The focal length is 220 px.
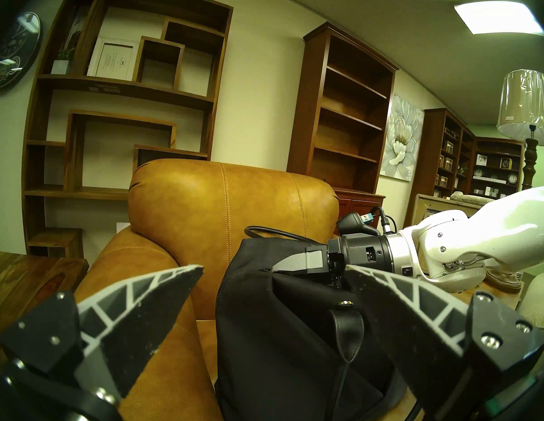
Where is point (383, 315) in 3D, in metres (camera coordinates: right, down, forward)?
(0.044, 0.042, 0.082)

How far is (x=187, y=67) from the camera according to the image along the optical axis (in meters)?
1.461

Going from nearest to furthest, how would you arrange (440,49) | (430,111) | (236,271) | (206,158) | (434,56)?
(236,271)
(206,158)
(440,49)
(434,56)
(430,111)

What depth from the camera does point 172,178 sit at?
0.662 meters

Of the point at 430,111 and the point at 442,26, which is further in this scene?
the point at 430,111

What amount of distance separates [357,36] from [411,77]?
109.9cm

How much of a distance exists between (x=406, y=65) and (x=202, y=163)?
300.1 cm

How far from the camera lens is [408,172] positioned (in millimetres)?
2914

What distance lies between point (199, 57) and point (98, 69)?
704 millimetres

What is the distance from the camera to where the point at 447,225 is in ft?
0.856

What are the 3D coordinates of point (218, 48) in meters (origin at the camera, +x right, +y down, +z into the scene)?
(-0.362, -1.103, 1.359)

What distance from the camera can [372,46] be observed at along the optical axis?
7.026ft

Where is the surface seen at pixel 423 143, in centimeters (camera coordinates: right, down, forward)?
(217.4, -95.4, 289.4)

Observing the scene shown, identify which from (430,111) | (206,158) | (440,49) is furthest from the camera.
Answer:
(430,111)

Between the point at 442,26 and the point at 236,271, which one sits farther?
the point at 442,26

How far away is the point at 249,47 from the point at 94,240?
1876mm

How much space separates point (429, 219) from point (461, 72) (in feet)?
10.506

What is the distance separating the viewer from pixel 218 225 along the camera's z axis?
66.1 cm

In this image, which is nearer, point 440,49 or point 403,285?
point 403,285

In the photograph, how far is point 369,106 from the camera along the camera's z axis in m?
2.237

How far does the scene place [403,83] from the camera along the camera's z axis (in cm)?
251.9

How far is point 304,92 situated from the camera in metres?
1.791

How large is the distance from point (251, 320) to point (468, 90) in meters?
3.897
